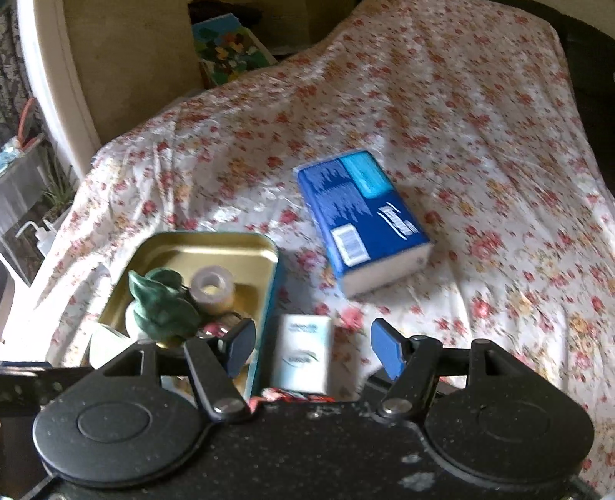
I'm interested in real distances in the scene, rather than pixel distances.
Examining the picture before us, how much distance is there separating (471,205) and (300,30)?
3.346 ft

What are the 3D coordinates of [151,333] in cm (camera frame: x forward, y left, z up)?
(23.6, 15.7, -7.7)

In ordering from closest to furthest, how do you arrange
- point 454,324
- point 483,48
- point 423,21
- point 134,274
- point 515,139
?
point 134,274
point 454,324
point 515,139
point 483,48
point 423,21

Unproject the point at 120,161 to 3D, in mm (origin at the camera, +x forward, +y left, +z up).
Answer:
(362, 308, 146)

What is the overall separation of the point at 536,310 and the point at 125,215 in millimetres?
564

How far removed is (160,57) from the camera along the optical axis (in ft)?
1.582

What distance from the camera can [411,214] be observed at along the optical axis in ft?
0.890

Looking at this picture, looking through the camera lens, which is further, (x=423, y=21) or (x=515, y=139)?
(x=423, y=21)

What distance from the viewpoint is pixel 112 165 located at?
1.193 ft

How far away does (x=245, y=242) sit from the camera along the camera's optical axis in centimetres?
32.8

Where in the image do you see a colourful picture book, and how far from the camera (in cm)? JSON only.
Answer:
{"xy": [230, 50], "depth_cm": 67.3}

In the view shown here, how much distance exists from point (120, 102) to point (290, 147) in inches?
15.75

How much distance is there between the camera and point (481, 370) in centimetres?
6.4

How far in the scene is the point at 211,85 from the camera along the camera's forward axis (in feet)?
2.084

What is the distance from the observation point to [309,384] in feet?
0.740

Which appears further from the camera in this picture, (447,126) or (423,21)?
(423,21)

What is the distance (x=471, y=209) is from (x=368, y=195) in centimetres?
16.3

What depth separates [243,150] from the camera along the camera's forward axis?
407 millimetres
